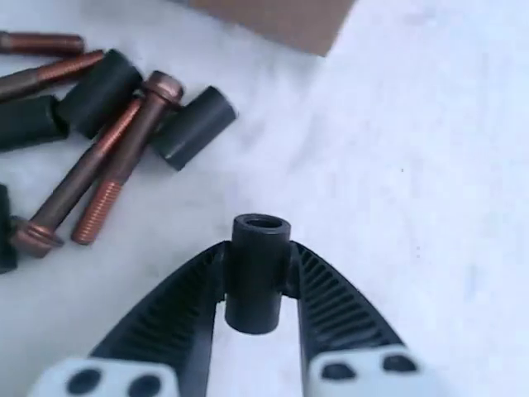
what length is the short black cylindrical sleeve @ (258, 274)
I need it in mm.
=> 40 mm
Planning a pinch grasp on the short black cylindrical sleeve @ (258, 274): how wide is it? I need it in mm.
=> 20 mm
